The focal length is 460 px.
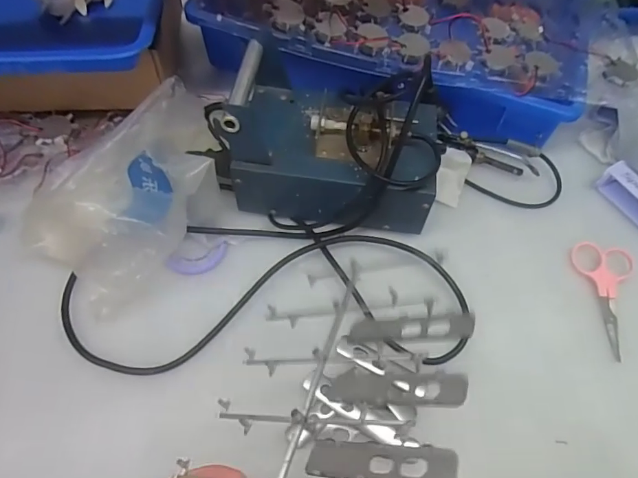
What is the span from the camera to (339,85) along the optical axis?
44.4 cm

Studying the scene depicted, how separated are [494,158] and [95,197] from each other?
0.389 metres

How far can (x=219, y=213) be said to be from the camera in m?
0.419

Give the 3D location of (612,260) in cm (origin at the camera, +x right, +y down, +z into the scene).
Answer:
(27.7, 2.0, 41.9)

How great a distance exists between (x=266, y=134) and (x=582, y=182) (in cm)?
33.7

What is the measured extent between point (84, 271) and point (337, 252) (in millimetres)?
215

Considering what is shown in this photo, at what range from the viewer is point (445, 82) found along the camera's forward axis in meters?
0.441

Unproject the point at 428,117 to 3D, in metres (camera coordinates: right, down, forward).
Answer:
(0.104, -0.115, 0.430)

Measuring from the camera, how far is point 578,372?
37.0 cm

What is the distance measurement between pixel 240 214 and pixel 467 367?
0.803 feet

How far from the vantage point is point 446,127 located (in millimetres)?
476

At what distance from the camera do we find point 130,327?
0.370 metres

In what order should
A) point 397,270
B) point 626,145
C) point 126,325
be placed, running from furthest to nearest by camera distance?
1. point 626,145
2. point 397,270
3. point 126,325

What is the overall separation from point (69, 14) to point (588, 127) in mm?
563

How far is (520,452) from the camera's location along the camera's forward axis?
0.342m

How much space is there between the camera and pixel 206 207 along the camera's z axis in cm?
40.9

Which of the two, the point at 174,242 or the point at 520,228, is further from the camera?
the point at 520,228

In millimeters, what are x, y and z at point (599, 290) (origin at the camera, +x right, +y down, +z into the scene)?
(257, 47, 408)

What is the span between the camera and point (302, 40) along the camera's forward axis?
16.94 inches

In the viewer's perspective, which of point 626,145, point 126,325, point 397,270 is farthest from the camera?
point 626,145

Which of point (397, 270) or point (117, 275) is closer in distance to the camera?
point (117, 275)

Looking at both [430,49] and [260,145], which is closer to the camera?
[260,145]

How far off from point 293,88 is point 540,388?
34.5 centimetres
